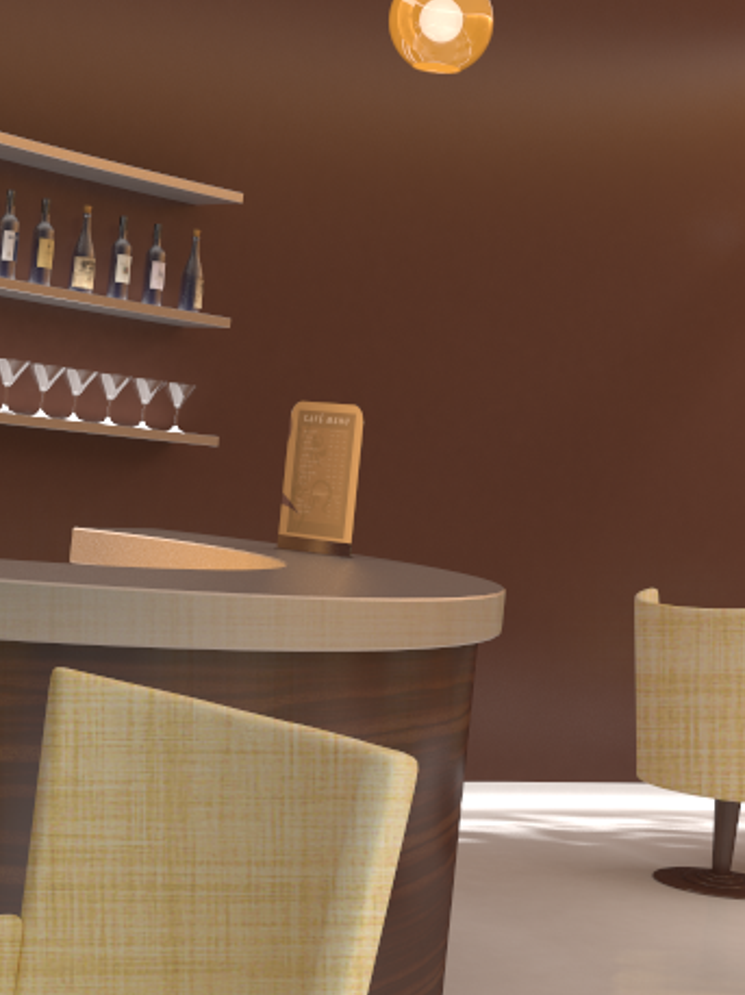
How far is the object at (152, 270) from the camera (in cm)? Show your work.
Endpoints: (162, 227), (151, 305)
True size ≈ 27.4 cm
Apparent size = √((162 - 151)² + (305 - 227)²) = 79 px
Focal length ≈ 1930 px
Distance = focal length × true size / apparent size = 1930 × 27.4 / 79 = 669.4 cm
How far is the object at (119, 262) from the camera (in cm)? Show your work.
Endpoints: (125, 215), (118, 299)
True size ≈ 28.6 cm
Apparent size = √((125 - 118)² + (299 - 215)²) = 84 px
Distance = focal length × true size / apparent size = 1930 × 28.6 / 84 = 657.1 cm
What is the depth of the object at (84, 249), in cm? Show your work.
Endpoints: (88, 206), (81, 292)
True size ≈ 29.2 cm
Apparent size = √((88 - 81)² + (292 - 206)²) = 86 px
Distance = focal length × true size / apparent size = 1930 × 29.2 / 86 = 655.3 cm
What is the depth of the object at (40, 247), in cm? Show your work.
Endpoints: (48, 199), (39, 284)
True size ≈ 28.2 cm
Apparent size = √((48 - 39)² + (284 - 199)²) = 85 px
Distance = focal length × true size / apparent size = 1930 × 28.2 / 85 = 640.3 cm
